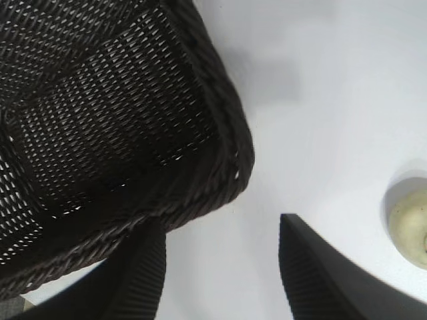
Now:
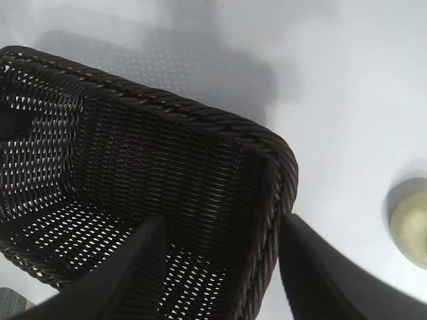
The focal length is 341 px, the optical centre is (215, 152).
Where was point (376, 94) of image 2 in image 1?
[375, 93]
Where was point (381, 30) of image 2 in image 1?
[380, 28]
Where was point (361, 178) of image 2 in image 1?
[360, 177]
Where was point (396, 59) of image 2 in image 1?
[395, 57]
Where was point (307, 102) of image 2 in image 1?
[305, 101]
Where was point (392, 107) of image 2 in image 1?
[391, 106]
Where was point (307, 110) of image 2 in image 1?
[305, 109]
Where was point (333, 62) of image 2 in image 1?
[332, 60]
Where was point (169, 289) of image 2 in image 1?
hidden
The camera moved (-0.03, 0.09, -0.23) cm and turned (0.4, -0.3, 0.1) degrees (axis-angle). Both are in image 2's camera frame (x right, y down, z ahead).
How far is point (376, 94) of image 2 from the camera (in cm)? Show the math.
Match in image 1: (375, 93)
Lens distortion: small
With the camera's turn undone = (375, 93) rotated by (-0.4, 0.3, -0.1) degrees = (377, 95)
Disparity in x = 377 - 376 = 1 px, too small to triangulate
Depth ~ 28.4 cm
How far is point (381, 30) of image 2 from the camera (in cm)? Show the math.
Match in image 1: (380, 28)
Lens distortion: small
With the camera's turn undone = (380, 28) rotated by (-0.4, 0.3, -0.1) degrees = (382, 30)
Disparity in x = 382 - 381 = 1 px, too small to triangulate
Depth ~ 28.2 cm
